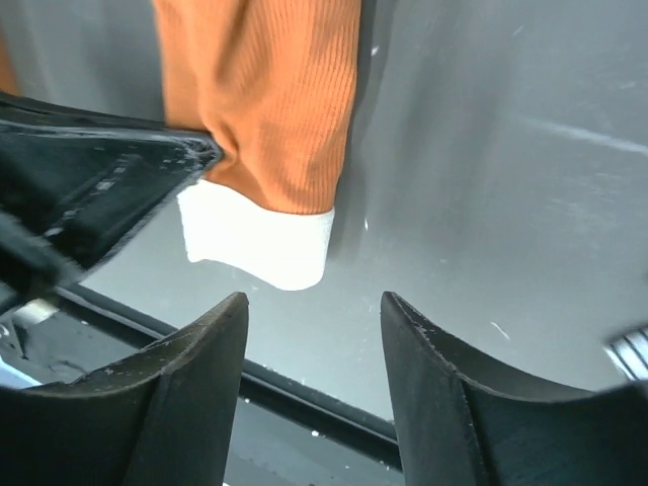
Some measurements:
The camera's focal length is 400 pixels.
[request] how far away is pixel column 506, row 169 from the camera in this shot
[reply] The depth is 14.9 cm.
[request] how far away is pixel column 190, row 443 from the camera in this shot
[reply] The depth is 8.1 cm.
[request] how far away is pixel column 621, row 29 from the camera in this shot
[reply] The depth is 11.9 cm.
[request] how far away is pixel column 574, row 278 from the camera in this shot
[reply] The depth is 15.8 cm.
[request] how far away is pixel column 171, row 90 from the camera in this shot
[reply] The depth is 16.8 cm.
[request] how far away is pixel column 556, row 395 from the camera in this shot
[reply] The depth is 6.0 cm.
